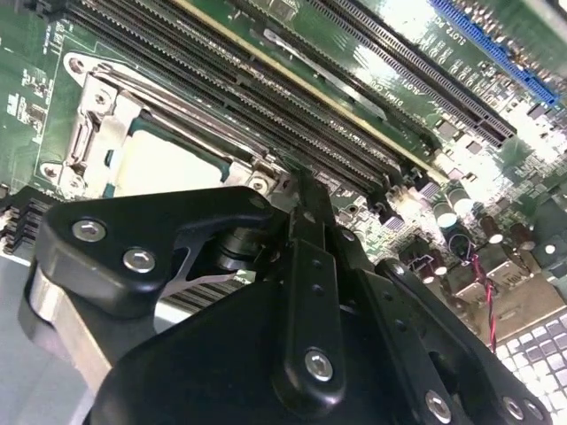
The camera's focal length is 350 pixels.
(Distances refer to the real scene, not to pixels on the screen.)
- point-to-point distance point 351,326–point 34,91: 14.9 cm.
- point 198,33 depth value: 12.0 cm.
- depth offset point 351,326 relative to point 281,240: -2.4 cm.
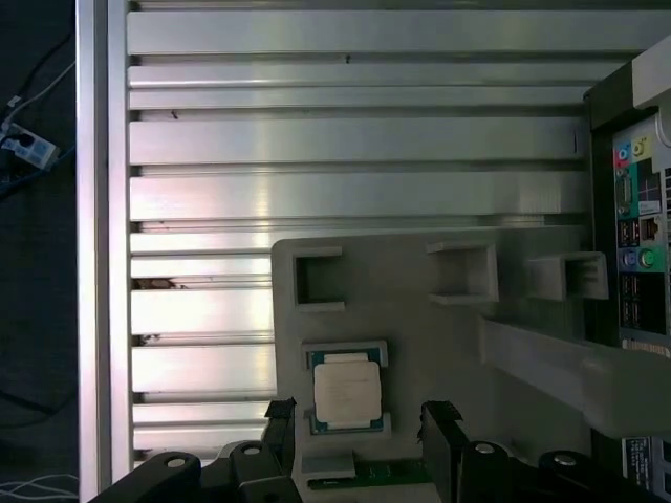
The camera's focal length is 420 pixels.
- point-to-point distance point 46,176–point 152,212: 105.3 cm.
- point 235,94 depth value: 29.4 cm.
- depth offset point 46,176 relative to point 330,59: 80.3 cm.
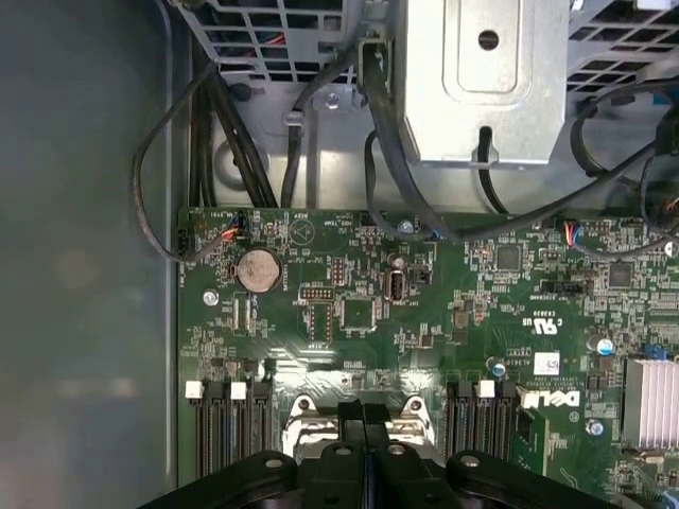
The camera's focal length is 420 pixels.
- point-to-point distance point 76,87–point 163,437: 15.7 cm.
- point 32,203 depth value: 10.7 cm.
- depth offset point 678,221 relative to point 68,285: 8.2 cm.
